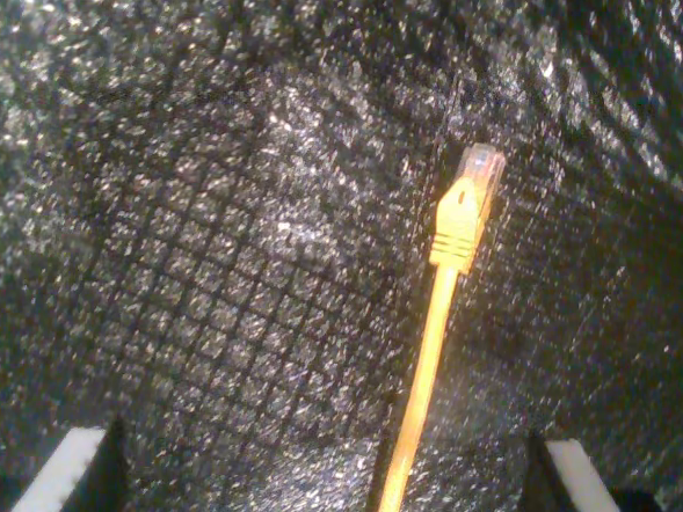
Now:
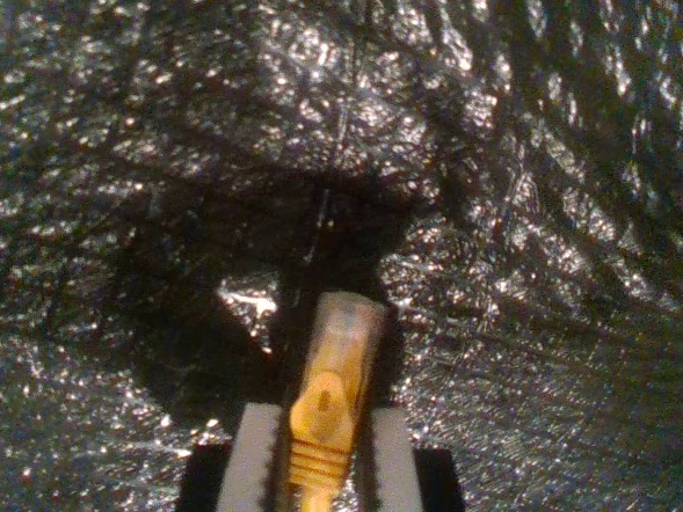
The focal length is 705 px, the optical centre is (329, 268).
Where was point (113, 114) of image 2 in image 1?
[339, 21]
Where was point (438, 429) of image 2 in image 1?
[524, 262]
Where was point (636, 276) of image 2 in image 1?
[656, 160]
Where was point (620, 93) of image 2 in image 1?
[635, 33]
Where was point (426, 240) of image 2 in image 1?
[516, 118]
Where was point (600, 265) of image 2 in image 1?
[631, 149]
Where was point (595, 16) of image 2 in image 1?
out of view
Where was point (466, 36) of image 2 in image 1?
out of view
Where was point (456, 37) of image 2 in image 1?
out of view
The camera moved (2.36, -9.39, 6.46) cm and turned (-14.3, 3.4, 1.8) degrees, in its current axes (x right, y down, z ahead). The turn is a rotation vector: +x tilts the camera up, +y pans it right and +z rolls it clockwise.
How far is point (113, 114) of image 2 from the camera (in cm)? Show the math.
Same point in image 1: (339, 21)
Lens distortion: small
Without the rotation = (339, 21) rotated by (14.3, -3.4, -1.8) degrees = (284, -201)
Parallax in y = -201 - 114 = -315 px
Pixels from centre = -201 - 268 = -469 px
Depth = (focal length * move down - pixels from centre * move ahead) / parallax = (705 * (-9.39) - (-469) * 6.46) / (-315) = (-6619.95 - (-3029.74)) / (-315) = -3590.21 / (-315) = 11.4 cm
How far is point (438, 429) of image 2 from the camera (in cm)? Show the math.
Same point in image 1: (524, 262)
Lens distortion: small
Without the rotation = (524, 262) rotated by (14.3, -3.4, -1.8) degrees = (482, 78)
Parallax in y = 78 - 429 = -351 px
Pixels from centre = 78 - 268 = -190 px
Depth = (focal length * move down - pixels from centre * move ahead) / parallax = (705 * (-9.39) - (-190) * 6.46) / (-351) = (-6619.95 - (-1227.4)) / (-351) = -5392.55 / (-351) = 15.4 cm
